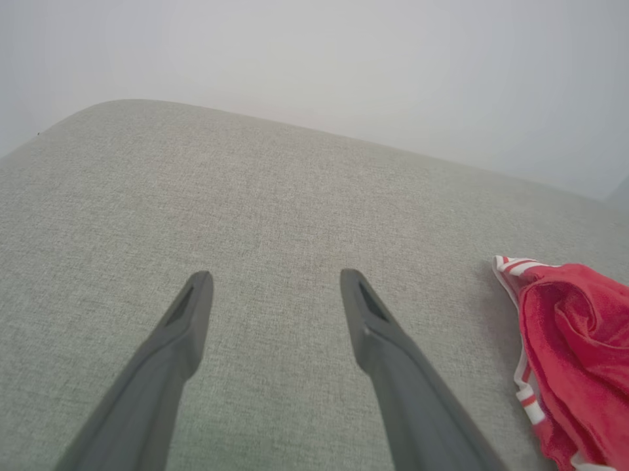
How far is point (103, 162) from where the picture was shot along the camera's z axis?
291mm

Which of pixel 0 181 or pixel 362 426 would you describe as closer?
pixel 362 426

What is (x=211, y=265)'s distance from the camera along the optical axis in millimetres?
219

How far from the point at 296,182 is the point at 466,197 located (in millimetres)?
192

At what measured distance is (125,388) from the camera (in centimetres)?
6.0

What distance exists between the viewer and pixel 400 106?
63.2 cm

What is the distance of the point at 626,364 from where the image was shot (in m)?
0.193

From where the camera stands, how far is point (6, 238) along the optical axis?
0.665 ft

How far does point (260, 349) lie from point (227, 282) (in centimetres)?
5.2

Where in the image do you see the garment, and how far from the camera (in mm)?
[604, 353], 193 mm

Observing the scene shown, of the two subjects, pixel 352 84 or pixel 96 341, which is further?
pixel 352 84

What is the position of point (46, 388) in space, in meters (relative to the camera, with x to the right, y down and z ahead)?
(-0.139, 0.080, 0.146)

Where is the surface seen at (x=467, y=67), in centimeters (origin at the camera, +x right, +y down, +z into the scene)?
(26.6, -29.4, 58.9)

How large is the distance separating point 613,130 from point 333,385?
78.4cm

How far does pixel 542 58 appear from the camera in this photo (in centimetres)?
57.8

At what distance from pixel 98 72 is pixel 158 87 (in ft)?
0.402

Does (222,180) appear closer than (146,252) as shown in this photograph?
No

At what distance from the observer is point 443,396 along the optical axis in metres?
0.064
